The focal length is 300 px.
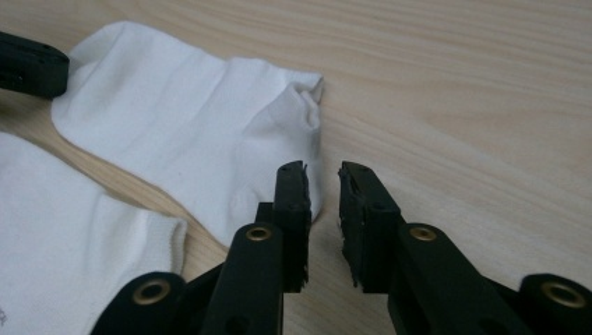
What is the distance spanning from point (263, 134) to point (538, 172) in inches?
4.39

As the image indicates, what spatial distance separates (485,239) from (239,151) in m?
0.100

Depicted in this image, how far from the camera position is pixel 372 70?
6.23 inches

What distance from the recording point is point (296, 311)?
11.0 centimetres

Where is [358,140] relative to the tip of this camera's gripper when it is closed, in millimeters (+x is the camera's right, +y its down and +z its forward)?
(20, -19, 28)

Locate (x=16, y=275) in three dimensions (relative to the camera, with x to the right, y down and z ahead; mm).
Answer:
(-122, 47, 131)

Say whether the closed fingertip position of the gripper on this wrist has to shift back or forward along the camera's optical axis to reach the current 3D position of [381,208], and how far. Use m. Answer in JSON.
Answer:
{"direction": "back", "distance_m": 0.041}

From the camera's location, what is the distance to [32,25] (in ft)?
0.738

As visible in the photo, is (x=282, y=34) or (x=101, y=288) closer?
(x=101, y=288)

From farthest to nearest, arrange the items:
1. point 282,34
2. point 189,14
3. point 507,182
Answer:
point 189,14
point 282,34
point 507,182

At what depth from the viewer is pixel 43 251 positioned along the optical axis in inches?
5.31

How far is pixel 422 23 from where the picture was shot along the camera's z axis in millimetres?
169

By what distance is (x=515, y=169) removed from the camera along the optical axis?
4.82 inches

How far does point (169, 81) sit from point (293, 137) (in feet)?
0.312

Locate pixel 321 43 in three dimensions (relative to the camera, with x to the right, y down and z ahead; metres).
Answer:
(0.015, -0.070, 0.173)

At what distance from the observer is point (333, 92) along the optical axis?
0.155 meters

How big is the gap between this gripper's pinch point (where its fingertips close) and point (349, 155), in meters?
0.031

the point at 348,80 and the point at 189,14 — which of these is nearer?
the point at 348,80

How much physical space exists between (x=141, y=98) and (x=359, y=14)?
0.135 metres

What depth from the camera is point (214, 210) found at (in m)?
0.120

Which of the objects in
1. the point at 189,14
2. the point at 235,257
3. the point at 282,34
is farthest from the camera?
the point at 189,14

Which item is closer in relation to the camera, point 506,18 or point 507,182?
point 507,182

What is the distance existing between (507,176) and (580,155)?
0.030 m

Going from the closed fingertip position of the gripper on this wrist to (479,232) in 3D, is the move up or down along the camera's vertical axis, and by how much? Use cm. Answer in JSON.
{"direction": "down", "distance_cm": 1.8}

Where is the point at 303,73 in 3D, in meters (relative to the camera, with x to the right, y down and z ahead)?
(0.004, -0.048, 0.157)

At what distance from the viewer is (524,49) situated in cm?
15.0

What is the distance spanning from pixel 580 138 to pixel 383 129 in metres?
0.079
